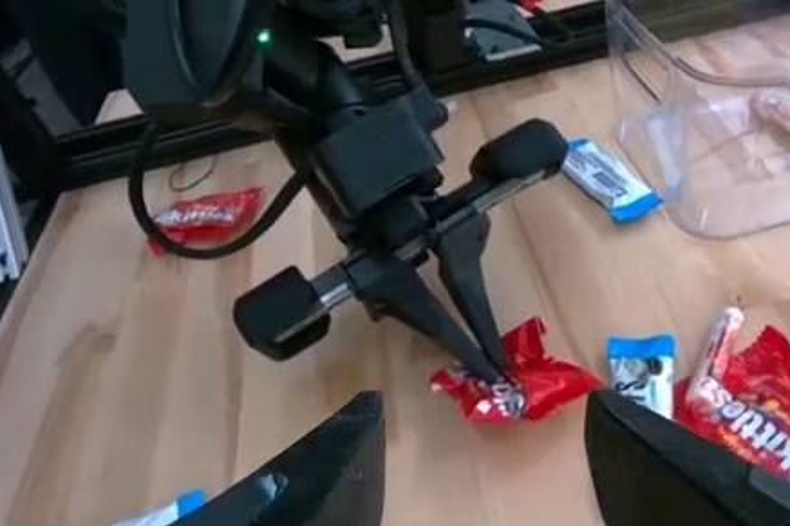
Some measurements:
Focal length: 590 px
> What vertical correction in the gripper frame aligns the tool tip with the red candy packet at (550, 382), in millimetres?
down 72 millimeters
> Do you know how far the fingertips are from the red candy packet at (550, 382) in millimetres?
180 millimeters
